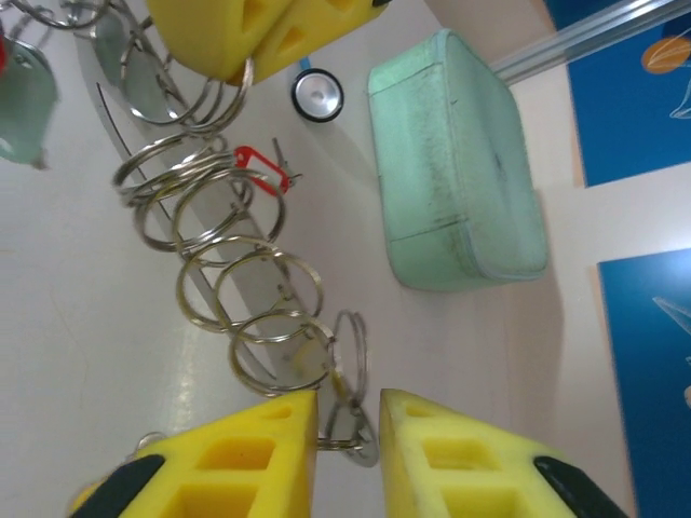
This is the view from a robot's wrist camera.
Query: Which side edge, left or right, would the pale green tag near (x=22, y=95) leave the frame through if it took the longest horizontal path out?
Result: right
Query: Suppose a depth-based mist overlay is applied to the picture. Which of the pale green tag near (x=22, y=95) or the keys near (x=283, y=164) would be hidden less by the mist?
Result: the pale green tag
Query: Suppose the keys near (x=283, y=164) stays put and the pale green tag near (x=22, y=95) gets nudged away from it. Seen from the camera, does the pale green tag near (x=22, y=95) slide left or right?
Result: left
